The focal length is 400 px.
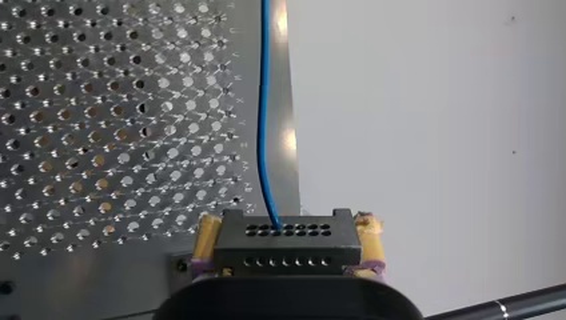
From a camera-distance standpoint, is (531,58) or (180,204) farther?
(531,58)

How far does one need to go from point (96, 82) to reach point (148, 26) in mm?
63

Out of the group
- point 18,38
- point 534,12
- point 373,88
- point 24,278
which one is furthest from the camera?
point 534,12

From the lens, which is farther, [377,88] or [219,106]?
[377,88]

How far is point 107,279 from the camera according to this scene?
1.149 ft

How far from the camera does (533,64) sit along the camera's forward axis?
102.4 cm

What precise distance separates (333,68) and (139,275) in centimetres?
63.1

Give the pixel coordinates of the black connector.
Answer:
(290, 248)

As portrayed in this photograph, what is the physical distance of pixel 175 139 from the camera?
1.153 ft

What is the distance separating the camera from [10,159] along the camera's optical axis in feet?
1.051

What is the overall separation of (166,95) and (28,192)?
135mm

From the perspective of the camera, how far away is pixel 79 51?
1.062 ft

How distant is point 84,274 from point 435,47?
866 mm

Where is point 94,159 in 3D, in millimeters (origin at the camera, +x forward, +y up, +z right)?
(337, 10, -159)

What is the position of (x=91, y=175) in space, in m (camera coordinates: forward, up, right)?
(0.337, -0.003, -0.162)

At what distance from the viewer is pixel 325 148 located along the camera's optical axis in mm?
812

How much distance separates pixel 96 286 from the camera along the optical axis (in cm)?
34.9

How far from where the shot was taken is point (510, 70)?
3.284ft
